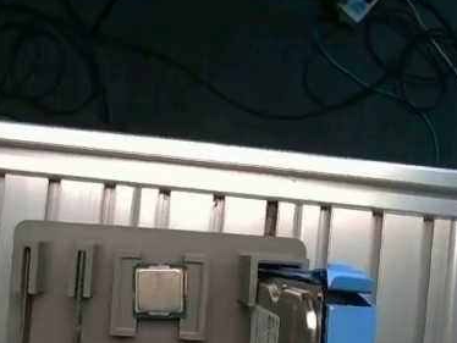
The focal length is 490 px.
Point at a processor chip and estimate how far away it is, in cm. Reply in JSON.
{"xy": [159, 285], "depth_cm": 32.9}
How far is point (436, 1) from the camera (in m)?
1.227
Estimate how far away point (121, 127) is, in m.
1.177
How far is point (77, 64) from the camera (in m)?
1.179
